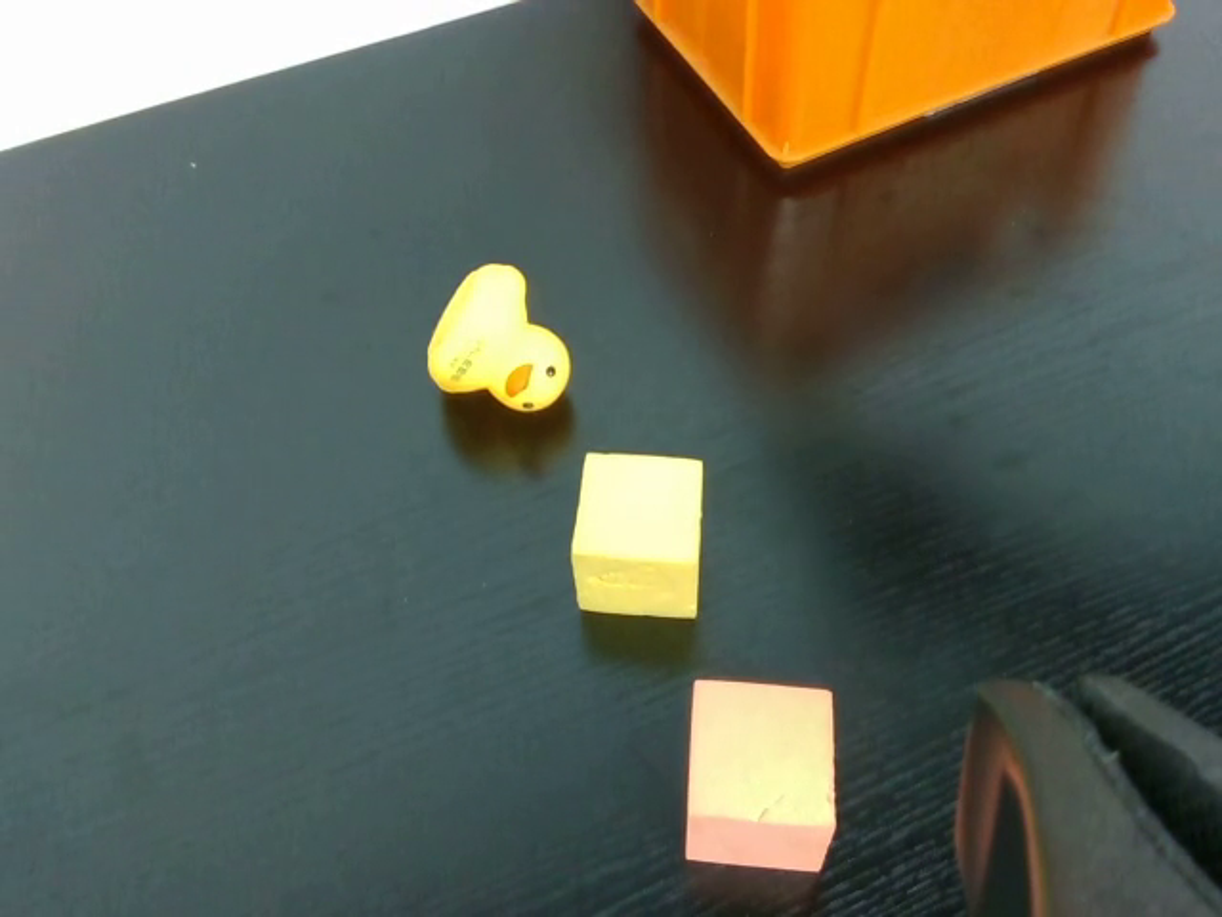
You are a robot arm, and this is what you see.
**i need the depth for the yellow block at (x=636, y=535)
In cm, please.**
34.5 cm

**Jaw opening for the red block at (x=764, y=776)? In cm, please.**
3.7 cm

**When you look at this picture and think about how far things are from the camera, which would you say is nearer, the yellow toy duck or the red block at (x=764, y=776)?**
the red block

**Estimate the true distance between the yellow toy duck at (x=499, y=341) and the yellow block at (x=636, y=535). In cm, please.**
9.5 cm

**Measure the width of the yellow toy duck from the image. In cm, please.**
4.7 cm

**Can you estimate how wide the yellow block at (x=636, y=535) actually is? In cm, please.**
3.8 cm

